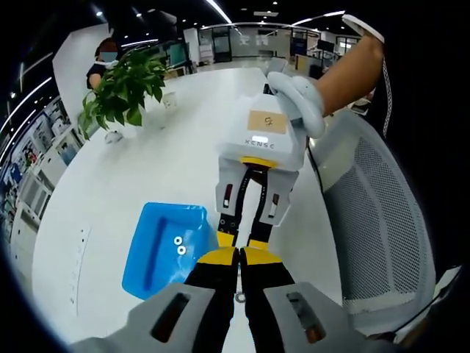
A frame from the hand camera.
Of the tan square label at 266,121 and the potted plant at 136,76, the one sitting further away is the potted plant.
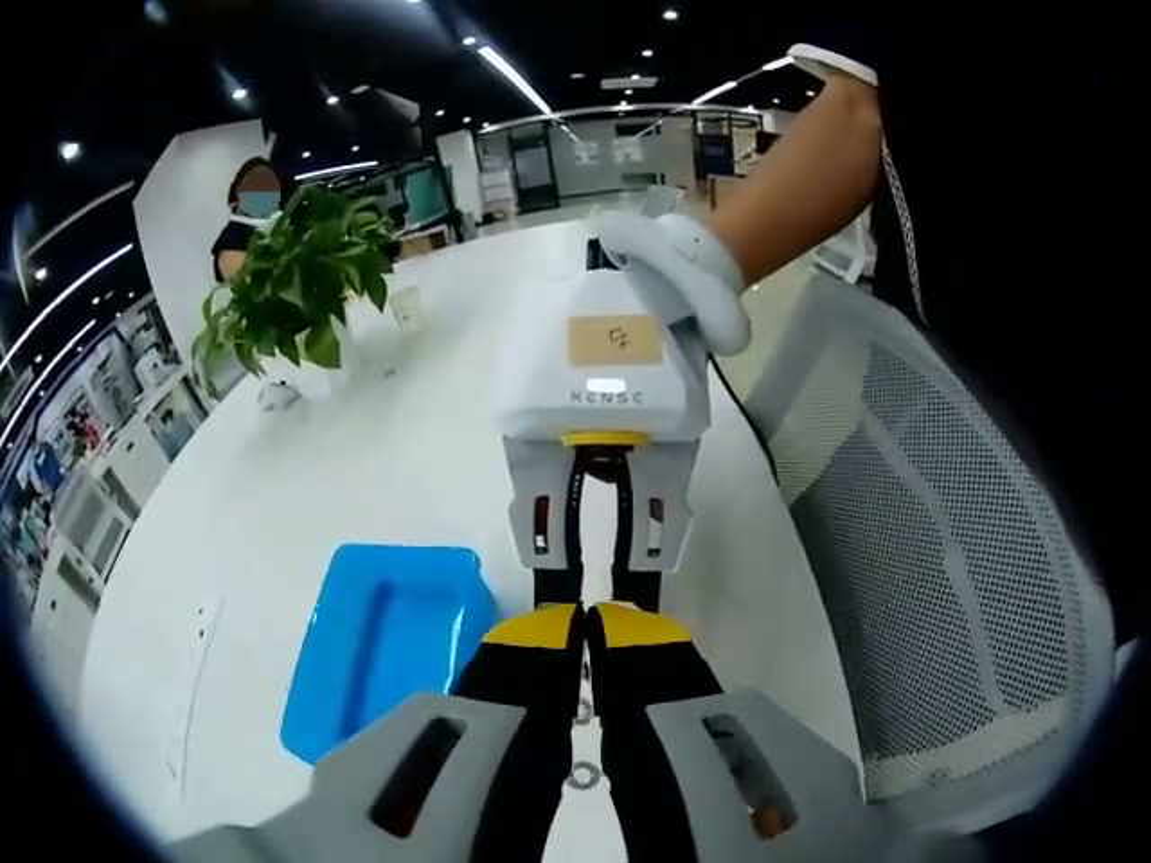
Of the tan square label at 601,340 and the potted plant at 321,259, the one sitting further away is the potted plant.
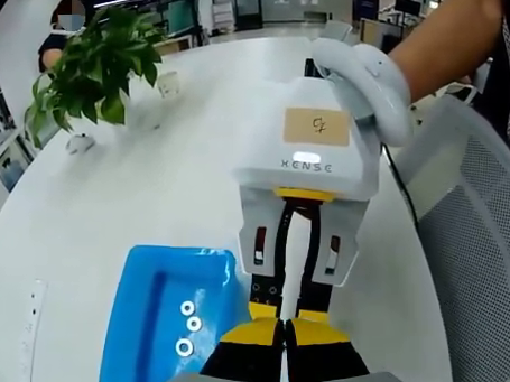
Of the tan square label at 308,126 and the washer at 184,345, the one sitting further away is the washer.
